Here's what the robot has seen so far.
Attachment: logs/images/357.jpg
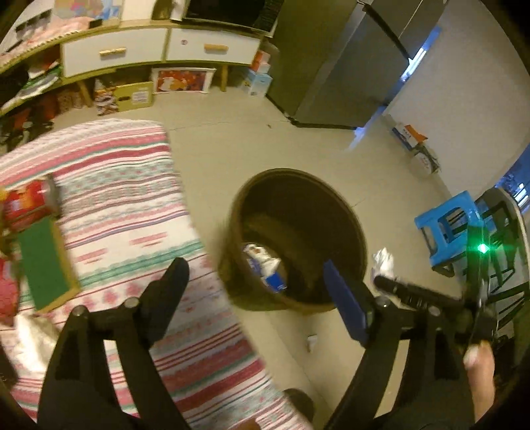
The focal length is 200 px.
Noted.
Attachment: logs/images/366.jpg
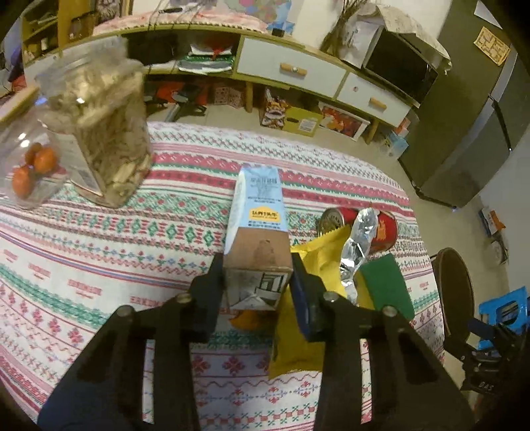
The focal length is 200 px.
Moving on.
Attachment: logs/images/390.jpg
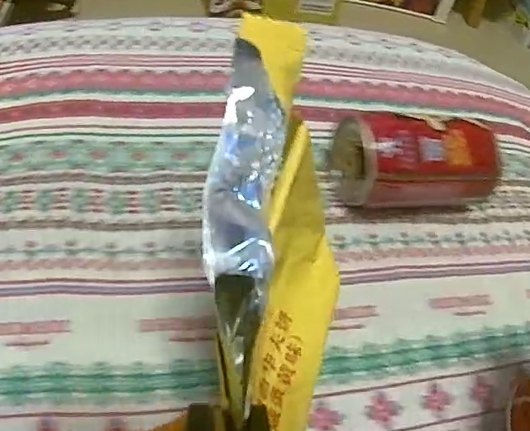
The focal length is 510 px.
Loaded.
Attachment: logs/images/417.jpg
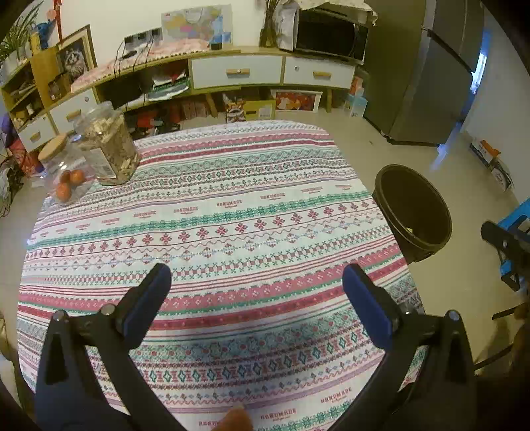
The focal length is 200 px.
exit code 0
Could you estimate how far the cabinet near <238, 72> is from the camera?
Around 86.2 cm
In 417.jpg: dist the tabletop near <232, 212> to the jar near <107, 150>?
Around 24.5 cm
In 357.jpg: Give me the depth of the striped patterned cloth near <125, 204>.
Around 20.1 cm
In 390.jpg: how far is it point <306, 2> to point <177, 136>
Around 78.9 cm
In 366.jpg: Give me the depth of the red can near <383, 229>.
Around 18.3 cm
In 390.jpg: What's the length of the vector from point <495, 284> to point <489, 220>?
Around 4.6 cm
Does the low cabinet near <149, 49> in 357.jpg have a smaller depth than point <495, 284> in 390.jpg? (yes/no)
No
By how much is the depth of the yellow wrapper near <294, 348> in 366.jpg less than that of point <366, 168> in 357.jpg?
103.7 cm
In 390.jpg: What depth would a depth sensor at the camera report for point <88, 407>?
Around 17.8 cm
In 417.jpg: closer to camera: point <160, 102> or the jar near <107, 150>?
The jar near <107, 150>
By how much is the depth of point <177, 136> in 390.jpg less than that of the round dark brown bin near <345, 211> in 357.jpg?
10.8 cm
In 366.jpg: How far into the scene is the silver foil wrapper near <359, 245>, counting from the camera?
Around 13.3 cm
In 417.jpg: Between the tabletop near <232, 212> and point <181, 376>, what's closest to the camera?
Point <181, 376>
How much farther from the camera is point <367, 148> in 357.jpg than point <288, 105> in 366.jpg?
53.0 cm
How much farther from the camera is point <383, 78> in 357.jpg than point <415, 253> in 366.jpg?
68.9 cm
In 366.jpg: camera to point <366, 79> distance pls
Around 70.8 cm
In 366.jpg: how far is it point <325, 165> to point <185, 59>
Around 77.0 cm
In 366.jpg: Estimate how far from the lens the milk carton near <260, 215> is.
Around 12.9 cm
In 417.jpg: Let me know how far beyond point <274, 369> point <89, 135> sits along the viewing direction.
Around 7.2 cm
